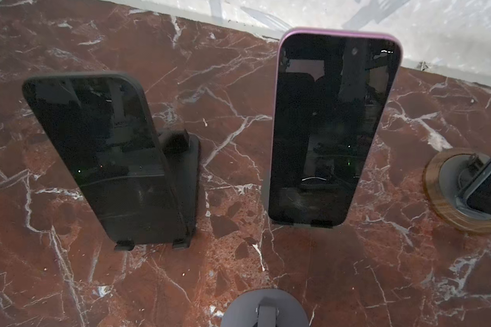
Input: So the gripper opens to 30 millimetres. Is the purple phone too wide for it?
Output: Yes.
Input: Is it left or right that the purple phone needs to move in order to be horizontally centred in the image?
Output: Left.
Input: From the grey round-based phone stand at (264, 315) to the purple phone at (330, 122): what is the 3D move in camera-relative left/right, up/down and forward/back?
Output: 45 millimetres right, 145 millimetres up, 58 millimetres back.
